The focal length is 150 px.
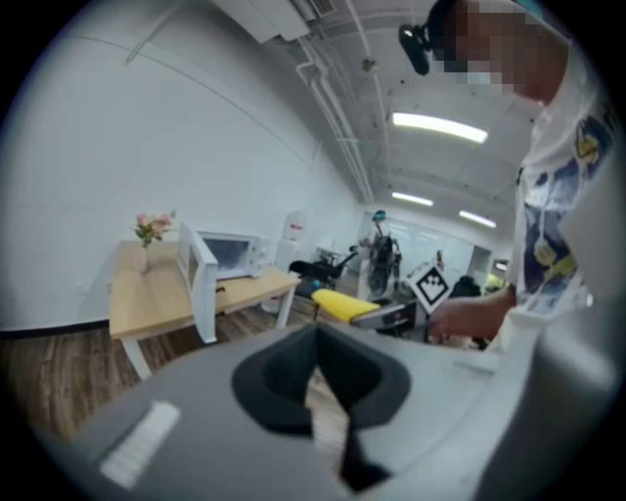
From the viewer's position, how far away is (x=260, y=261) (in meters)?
0.837

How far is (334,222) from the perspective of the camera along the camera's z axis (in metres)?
4.000

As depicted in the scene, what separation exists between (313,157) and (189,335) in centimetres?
300.8

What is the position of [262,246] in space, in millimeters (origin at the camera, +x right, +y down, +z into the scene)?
(-295, -32, 814)

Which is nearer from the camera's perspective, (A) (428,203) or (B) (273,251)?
(B) (273,251)

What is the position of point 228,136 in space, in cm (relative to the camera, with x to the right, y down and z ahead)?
(-82.7, -111.2, 108.5)

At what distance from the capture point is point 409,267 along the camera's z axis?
4.909 meters

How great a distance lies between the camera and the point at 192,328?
3.462 feet

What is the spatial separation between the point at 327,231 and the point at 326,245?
37.7cm

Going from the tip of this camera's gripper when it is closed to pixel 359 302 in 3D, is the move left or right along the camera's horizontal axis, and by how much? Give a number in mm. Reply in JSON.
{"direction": "right", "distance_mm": 81}

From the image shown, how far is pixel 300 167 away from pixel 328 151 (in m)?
1.018

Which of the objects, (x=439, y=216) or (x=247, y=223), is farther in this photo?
(x=439, y=216)

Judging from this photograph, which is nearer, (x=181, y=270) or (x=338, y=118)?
(x=181, y=270)

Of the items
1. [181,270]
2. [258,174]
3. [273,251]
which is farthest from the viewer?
[273,251]

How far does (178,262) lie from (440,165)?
5.355 m

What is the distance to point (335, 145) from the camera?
2.832 meters

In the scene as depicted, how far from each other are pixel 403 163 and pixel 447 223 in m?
2.801

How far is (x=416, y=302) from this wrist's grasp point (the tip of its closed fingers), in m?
0.195

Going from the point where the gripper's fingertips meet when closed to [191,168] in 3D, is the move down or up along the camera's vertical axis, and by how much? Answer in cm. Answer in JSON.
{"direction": "up", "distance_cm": 74.8}

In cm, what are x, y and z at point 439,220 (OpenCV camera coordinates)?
(462.4, -115.0, 442.2)

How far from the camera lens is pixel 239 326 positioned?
4.408 feet

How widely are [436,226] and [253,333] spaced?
6.251m

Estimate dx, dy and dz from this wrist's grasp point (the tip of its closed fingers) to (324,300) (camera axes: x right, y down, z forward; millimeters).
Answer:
(12, 48, 183)

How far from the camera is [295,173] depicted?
2130 mm

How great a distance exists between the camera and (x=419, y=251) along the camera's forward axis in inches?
186.36

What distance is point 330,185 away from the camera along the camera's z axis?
3.199 meters

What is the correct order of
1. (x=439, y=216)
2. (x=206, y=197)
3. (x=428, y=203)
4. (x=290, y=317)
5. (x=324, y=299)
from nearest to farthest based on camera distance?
(x=324, y=299) < (x=206, y=197) < (x=290, y=317) < (x=428, y=203) < (x=439, y=216)
